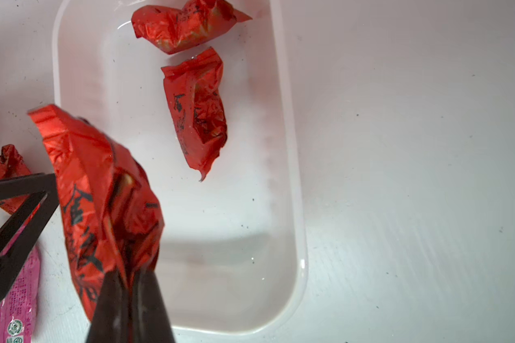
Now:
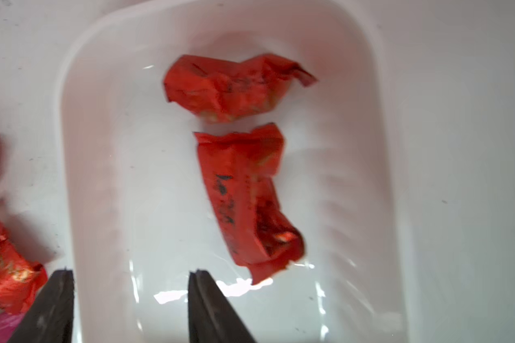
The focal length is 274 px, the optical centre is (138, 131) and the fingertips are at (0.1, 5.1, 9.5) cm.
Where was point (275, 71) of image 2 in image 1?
[205, 2]
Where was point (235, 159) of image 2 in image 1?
[186, 80]
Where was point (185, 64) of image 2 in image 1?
[149, 8]
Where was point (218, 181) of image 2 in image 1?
[176, 101]
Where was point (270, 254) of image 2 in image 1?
[204, 141]
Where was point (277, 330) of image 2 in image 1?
[226, 226]
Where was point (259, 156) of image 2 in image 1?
[201, 73]
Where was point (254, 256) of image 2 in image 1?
[197, 151]
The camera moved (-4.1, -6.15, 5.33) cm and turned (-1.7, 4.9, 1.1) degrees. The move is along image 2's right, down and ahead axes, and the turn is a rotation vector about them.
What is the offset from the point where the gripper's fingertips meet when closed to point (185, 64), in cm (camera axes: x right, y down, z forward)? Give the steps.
In image 1: (149, 8)
Lens distortion: small, but non-square pixels can throw off triangulation
Depth by eye ≈ 18.3 cm
Right of the camera ≈ 3.2 cm
Down from the camera ≈ -4.2 cm
From the fingertips = (right, down, depth) - fingertips = (3.2, -4.2, 18.3) - (0.1, 5.1, 9.5) = (3.1, -9.3, 8.8) cm
Is that point where the fingertips would close? no
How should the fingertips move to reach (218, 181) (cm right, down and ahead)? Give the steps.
In image 1: (176, 101)
Lens distortion: small
Corrected for the turn = (176, 101) rotated by (1.7, -4.9, -1.1) degrees = (152, 93)
Disparity in y = 93 - 181 = -88 px
Pixels from centre = 93 - 131 = -38 px
Depth = (focal length * move down - pixels from centre * move ahead) / disparity = (274 * (-6.15) - (-38) * 5.33) / (-88) = (-1685.1 - (-202.54)) / (-88) = -1482.56 / (-88) = 16.8 cm
Right of the camera ≈ 4.9 cm
Down from the camera ≈ 2.9 cm
From the fingertips = (right, down, depth) - fingertips = (4.9, 2.9, 16.8) - (0.1, 5.1, 9.5) = (4.8, -2.2, 7.3) cm
Is that point where the fingertips would close? no
